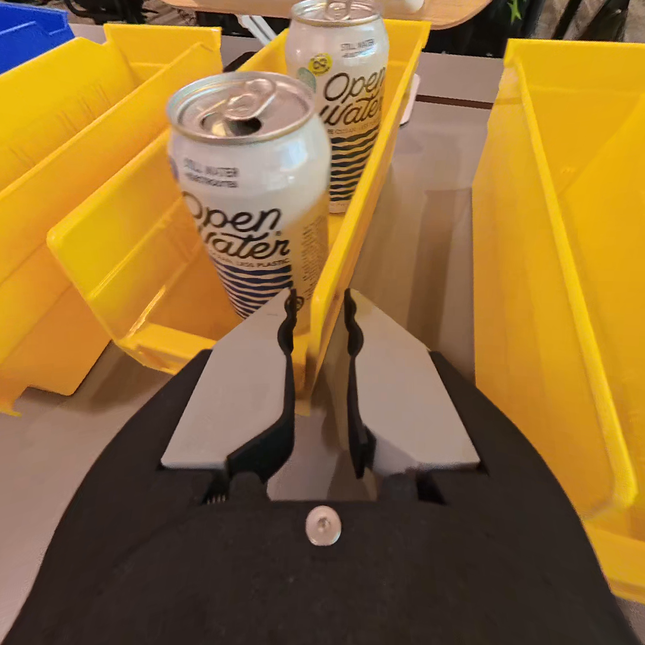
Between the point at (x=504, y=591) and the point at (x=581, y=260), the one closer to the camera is the point at (x=504, y=591).
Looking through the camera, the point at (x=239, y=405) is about 7.5 cm away.
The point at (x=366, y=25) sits 15.8 cm from the camera.
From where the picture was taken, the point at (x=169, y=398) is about 7.7 cm away.
